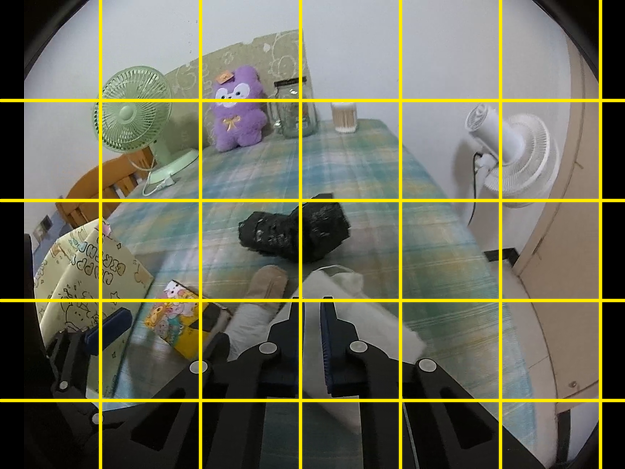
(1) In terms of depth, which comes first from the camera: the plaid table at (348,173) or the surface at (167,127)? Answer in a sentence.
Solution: The plaid table at (348,173) is closer to the camera.
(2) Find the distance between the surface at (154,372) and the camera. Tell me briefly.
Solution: About 13.2 cm.
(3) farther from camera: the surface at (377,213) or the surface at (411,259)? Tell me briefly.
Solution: The surface at (377,213), by depth.
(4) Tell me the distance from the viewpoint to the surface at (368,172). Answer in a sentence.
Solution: I'd say 29.1 cm.
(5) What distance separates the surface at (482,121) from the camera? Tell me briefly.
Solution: Close to 32.1 cm.
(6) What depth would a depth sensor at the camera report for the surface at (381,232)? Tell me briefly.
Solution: Around 20.6 cm.
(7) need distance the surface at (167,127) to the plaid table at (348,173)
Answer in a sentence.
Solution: It's about 60.1 cm.
